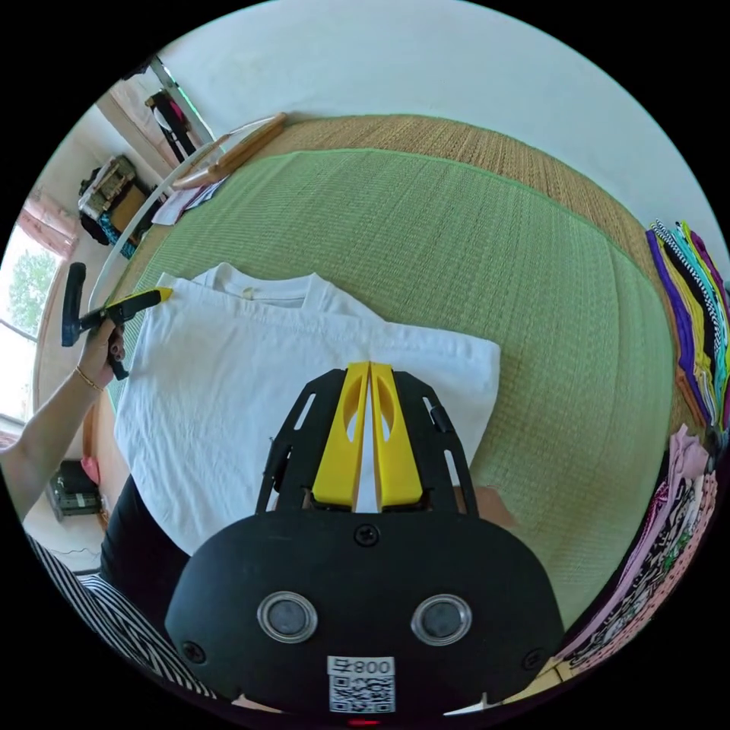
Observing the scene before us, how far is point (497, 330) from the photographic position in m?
0.262

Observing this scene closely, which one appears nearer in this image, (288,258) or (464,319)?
(464,319)

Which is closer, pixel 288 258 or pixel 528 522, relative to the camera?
pixel 528 522

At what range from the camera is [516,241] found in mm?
278

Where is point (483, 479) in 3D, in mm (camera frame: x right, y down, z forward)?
(145, 139, 230)

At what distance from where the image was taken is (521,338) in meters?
0.254

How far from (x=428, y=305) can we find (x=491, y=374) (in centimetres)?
12.7

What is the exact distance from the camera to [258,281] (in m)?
0.337

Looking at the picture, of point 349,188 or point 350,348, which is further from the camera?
point 349,188

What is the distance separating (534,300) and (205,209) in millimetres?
930

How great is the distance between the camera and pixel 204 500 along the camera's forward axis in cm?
28.5

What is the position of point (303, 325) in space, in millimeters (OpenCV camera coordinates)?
(-93, -64, 290)

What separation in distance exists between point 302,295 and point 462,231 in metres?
0.288

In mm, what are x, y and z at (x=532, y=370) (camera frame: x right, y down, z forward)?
(225, 0, 244)

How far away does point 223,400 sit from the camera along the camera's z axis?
300 millimetres

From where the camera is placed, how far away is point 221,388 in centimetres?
30.5

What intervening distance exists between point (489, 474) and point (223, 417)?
39.8 centimetres

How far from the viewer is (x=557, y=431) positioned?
8.78 inches

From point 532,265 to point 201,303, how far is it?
62.3 centimetres

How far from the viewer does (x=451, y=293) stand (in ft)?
0.926

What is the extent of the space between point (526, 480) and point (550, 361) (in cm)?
17.0
